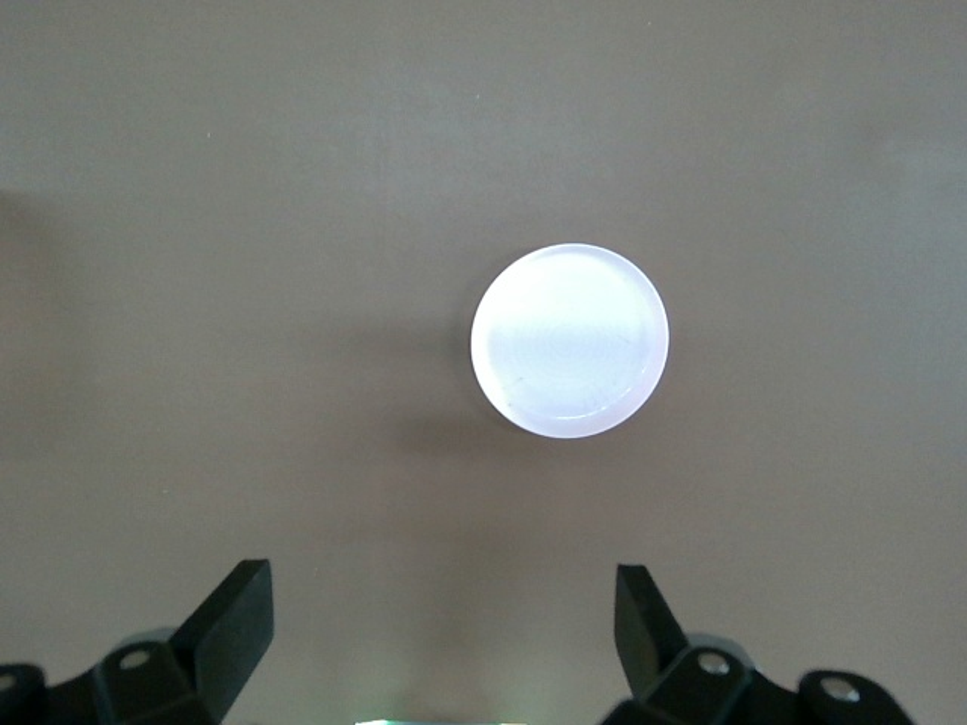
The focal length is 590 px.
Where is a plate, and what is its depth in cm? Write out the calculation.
Pixel: (568, 336)
Edges: (472, 340), (668, 340)
Size in the image = 668 − 472 = 196 px
Actual size ≈ 18.5 cm
Depth = focal length × actual size / size in the image = 590 × 18.5 / 196 = 55.7 cm
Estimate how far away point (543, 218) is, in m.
0.54
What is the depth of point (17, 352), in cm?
55.5
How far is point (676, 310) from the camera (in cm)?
56.0
